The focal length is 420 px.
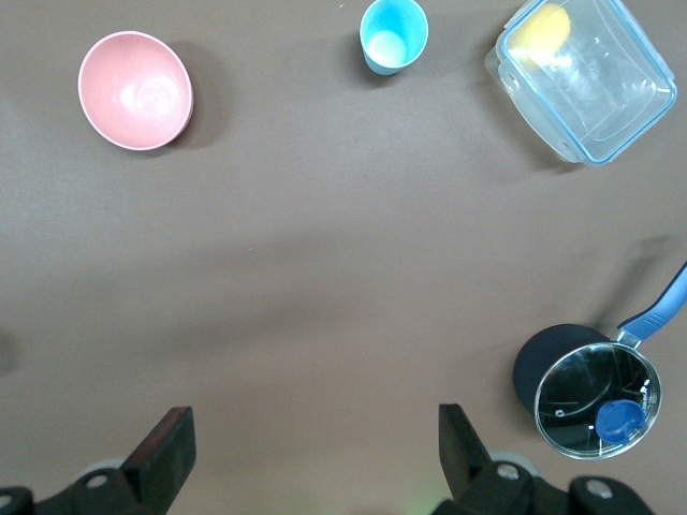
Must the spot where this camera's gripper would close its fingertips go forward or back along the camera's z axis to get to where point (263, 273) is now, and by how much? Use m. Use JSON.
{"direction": "forward", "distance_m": 0.431}

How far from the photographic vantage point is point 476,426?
2.128 ft

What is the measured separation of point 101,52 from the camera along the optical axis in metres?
0.499

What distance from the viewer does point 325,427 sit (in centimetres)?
64.5

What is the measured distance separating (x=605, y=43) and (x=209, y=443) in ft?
2.573

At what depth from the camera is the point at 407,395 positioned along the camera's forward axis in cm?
63.6

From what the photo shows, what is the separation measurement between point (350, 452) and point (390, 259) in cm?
31.7

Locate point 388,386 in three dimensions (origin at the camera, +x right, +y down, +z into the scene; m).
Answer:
(0.064, 0.195, 0.633)

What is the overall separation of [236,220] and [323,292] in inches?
6.26

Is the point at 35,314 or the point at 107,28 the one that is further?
the point at 35,314

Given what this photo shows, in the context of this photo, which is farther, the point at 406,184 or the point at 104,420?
the point at 104,420

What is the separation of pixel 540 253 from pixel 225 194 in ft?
1.485

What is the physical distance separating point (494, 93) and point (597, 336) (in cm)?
36.5

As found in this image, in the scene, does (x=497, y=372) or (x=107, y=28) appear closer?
(x=107, y=28)

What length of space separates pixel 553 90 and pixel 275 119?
0.356m

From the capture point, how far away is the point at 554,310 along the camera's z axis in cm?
61.2

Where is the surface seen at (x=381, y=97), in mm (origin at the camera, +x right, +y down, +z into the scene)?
(47, -215, 549)

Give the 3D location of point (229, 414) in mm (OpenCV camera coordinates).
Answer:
(-181, 240, 639)

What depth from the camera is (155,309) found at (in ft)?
1.980

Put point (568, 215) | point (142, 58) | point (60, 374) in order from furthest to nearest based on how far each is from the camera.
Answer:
point (60, 374)
point (568, 215)
point (142, 58)

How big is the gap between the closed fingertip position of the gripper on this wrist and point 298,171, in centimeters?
44.5

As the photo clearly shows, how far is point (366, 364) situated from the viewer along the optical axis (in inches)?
24.61

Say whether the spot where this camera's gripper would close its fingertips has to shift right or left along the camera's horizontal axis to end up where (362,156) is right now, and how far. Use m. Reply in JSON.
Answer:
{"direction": "right", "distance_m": 0.033}

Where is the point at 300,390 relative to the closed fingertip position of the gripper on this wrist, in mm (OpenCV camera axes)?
(-60, 140, 468)

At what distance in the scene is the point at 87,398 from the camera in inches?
24.81

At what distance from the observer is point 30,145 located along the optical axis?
555 millimetres

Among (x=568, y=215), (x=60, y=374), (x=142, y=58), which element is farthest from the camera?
(x=60, y=374)
